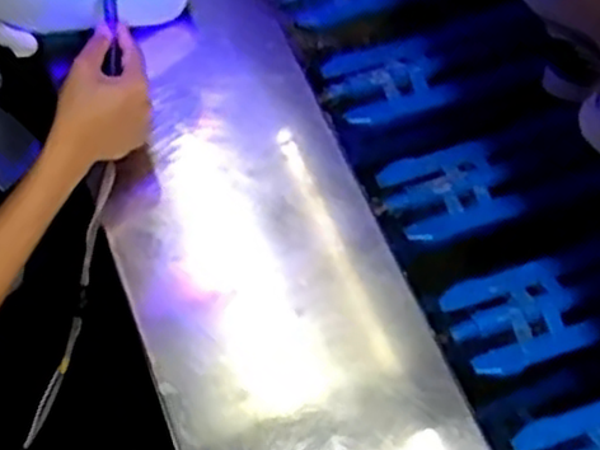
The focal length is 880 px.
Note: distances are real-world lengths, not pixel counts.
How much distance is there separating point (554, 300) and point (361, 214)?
0.191 m

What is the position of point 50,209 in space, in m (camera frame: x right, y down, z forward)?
(-0.212, -0.014, 0.737)

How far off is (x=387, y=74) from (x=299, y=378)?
1.177 feet

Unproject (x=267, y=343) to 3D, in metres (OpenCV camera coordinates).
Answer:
(-0.028, 0.102, 0.752)

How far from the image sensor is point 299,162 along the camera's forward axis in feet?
2.792

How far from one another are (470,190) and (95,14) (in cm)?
39.5

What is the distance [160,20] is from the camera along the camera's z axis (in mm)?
896

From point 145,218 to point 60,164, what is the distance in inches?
4.34

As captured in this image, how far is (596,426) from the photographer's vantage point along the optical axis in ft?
2.516

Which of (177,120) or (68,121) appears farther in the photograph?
(177,120)

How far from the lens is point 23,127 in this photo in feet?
2.991

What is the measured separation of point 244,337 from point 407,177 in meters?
0.244

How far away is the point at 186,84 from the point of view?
35.41 inches

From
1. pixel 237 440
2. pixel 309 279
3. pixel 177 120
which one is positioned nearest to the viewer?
pixel 237 440

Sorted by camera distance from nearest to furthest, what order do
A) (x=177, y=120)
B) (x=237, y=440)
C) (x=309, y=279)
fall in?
(x=237, y=440) < (x=309, y=279) < (x=177, y=120)

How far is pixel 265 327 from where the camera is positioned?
29.96 inches

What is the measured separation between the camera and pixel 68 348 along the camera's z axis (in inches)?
32.48

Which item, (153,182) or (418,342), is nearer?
(418,342)

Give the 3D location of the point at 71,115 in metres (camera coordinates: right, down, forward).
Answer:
(-0.192, -0.092, 0.741)

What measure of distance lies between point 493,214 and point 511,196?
2.6cm

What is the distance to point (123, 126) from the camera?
0.761 metres

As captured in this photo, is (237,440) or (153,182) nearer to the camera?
(237,440)

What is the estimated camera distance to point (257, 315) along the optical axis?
76.6cm
